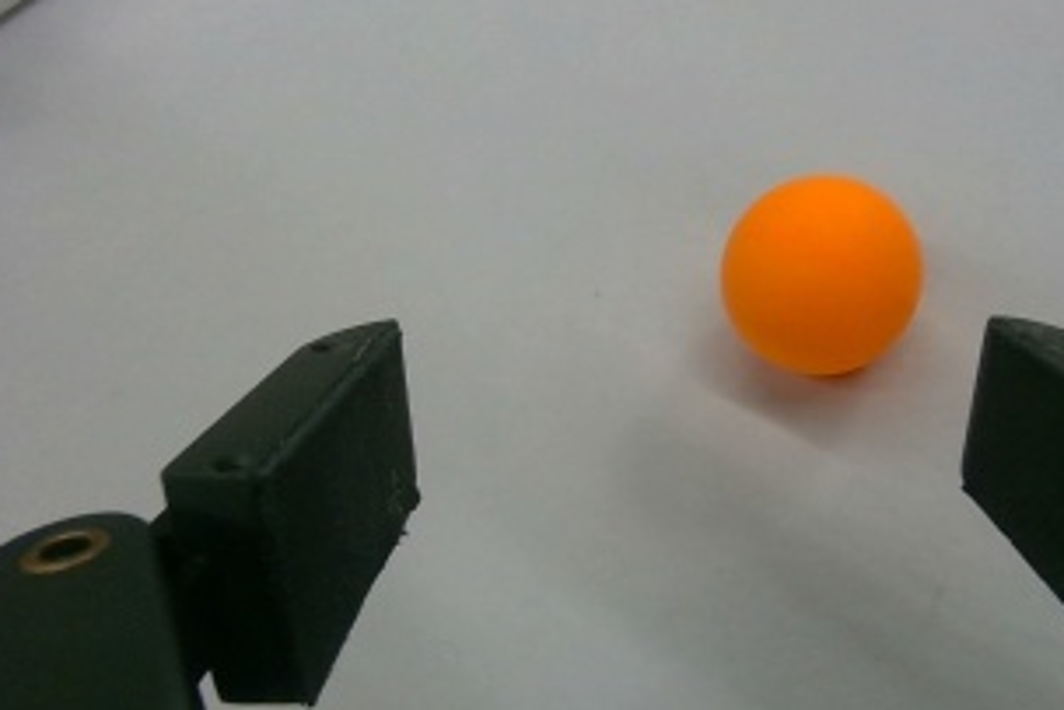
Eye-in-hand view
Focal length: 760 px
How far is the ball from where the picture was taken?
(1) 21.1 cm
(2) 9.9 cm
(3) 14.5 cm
(3) 14.5 cm

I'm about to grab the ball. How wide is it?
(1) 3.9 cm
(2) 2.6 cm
(1) 3.9 cm

